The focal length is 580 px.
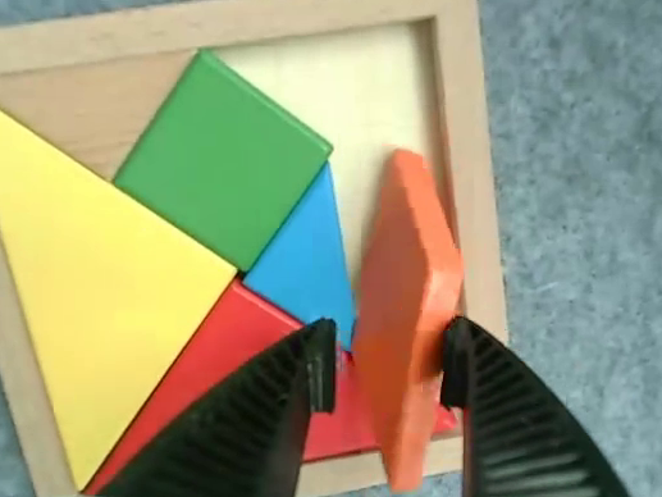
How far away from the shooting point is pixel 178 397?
0.466 feet

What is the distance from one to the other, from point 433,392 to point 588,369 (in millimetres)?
60

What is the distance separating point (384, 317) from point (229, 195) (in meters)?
0.04

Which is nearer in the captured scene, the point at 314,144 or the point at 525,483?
the point at 525,483

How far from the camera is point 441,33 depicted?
0.12 metres

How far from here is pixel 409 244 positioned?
12.0 centimetres

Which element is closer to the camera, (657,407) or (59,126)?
(59,126)

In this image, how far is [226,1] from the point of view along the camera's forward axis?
122 millimetres

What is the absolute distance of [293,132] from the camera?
0.13 metres

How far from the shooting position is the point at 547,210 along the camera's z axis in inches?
5.63

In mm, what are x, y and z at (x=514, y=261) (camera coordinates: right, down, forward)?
(47, 4, 146)

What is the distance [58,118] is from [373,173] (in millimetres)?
69

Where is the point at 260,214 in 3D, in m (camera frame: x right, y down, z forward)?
(-0.016, -0.008, 0.131)

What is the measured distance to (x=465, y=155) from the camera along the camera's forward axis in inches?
5.16

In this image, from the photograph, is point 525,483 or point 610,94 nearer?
point 525,483

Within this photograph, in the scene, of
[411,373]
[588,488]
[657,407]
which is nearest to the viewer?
[588,488]

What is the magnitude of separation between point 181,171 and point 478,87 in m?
0.07

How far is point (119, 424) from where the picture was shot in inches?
5.63

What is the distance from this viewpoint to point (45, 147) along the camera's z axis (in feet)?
0.42

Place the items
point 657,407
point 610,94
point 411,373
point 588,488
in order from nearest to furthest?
point 588,488
point 411,373
point 610,94
point 657,407

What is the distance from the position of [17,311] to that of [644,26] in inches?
6.32

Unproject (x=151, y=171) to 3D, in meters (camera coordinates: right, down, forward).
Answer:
(-0.039, -0.017, 0.129)

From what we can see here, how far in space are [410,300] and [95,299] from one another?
0.07 meters
